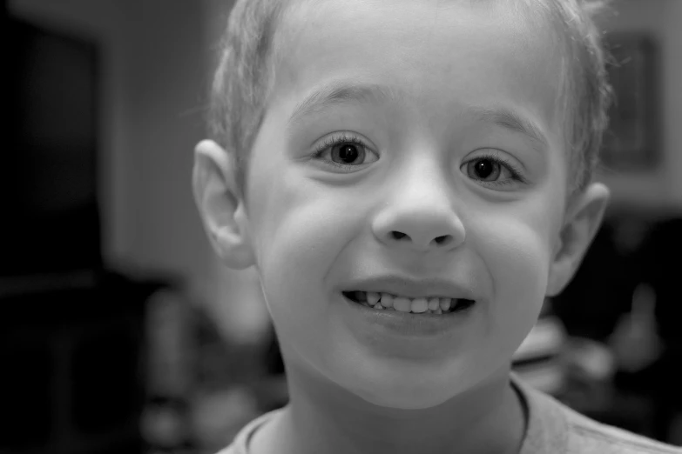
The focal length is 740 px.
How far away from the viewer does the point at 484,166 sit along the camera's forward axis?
0.61 m

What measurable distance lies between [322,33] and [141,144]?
3617 millimetres

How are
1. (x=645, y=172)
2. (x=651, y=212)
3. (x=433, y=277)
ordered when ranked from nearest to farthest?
1. (x=433, y=277)
2. (x=651, y=212)
3. (x=645, y=172)

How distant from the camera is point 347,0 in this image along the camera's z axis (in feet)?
2.02

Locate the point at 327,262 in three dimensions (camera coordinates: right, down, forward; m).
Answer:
(-0.01, 0.03, 0.59)

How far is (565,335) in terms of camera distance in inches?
116

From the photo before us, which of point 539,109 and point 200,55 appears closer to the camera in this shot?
point 539,109

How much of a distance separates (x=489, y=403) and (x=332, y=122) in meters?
0.30

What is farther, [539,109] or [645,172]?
[645,172]

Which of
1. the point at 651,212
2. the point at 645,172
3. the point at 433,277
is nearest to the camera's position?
the point at 433,277

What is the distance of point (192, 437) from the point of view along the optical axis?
301 cm

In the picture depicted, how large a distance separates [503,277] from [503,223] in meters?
0.04

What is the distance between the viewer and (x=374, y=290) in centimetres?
58

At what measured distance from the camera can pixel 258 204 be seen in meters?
0.67

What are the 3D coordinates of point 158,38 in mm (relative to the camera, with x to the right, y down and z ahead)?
(-1000, -1031, 4031)

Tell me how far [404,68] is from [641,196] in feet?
11.1

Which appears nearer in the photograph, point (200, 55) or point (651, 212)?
point (651, 212)

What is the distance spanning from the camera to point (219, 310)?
3.90 meters

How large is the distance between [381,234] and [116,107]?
3.70 metres

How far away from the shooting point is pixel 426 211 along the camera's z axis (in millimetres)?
546

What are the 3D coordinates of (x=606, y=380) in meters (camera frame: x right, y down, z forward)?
(0.93, 0.54, 2.59)

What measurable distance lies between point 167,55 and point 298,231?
3.66m

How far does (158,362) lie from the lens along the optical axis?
123 inches
